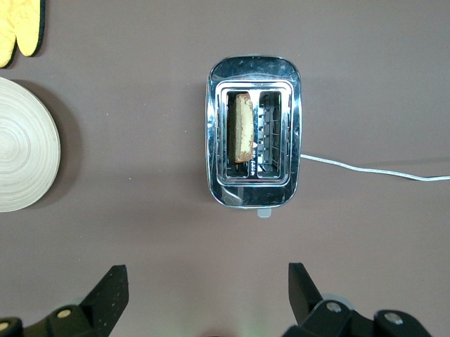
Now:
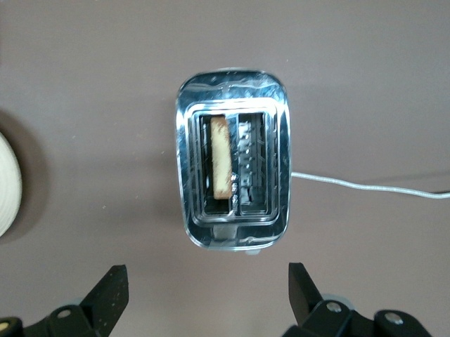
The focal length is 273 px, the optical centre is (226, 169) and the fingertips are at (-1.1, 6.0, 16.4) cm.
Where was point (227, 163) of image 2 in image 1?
[251, 128]
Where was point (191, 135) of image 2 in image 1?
[219, 109]
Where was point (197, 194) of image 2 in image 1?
[221, 159]
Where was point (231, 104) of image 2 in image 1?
[254, 84]
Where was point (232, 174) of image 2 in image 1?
[253, 140]
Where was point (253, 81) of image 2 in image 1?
[273, 65]
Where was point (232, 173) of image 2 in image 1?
[253, 139]
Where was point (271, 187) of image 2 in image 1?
[283, 155]
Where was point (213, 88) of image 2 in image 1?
[240, 69]
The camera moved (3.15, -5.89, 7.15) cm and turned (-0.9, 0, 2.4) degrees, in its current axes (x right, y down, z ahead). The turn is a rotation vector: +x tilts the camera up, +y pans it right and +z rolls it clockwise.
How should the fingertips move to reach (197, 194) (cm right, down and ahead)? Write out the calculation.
In image 1: (221, 159)
Lens distortion: small
Corrected for the turn = (221, 159) rotated by (0.9, 0, -2.4) degrees = (220, 155)
Disparity in y = 155 - 194 = -39 px
Pixels from centre = 155 - 169 = -14 px
Depth = (focal length * move down - pixels from centre * move ahead) / disparity = (273 * (-5.89) - (-14) * 7.15) / (-39) = (-1607.97 - (-100.1)) / (-39) = -1507.87 / (-39) = 38.7 cm
Right of the camera = (x - centre x) * depth / focal length = (197 - 226) * 38.7 / 273 = -4.1 cm
Down from the camera = (y - centre y) * depth / focal length = (194 - 169) * 38.7 / 273 = 3.5 cm
Offset = (right, down, depth) - fingertips = (-4.1, 3.5, 38.7) - (-1.1, 6.0, 16.4) = (-3.0, -2.5, 22.3) cm
Would the fingertips close on that exact spot? no
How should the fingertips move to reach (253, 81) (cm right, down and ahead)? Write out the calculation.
In image 1: (273, 65)
Lens distortion: small
Corrected for the turn = (273, 65) rotated by (0.9, 0, -2.4) degrees = (269, 58)
Disparity in y = 58 - 81 = -23 px
Pixels from centre = 58 - 169 = -111 px
Depth = (focal length * move down - pixels from centre * move ahead) / disparity = (273 * (-5.89) - (-111) * 7.15) / (-23) = (-1607.97 - (-793.65)) / (-23) = -814.32 / (-23) = 35.4 cm
Right of the camera = (x - centre x) * depth / focal length = (253 - 226) * 35.4 / 273 = 3.5 cm
Down from the camera = (y - centre y) * depth / focal length = (81 - 169) * 35.4 / 273 = -11.4 cm
Offset = (right, down, depth) - fingertips = (3.5, -11.4, 35.4) - (-1.1, 6.0, 16.4) = (4.6, -17.4, 19.0) cm
Would the fingertips close on that exact spot? no
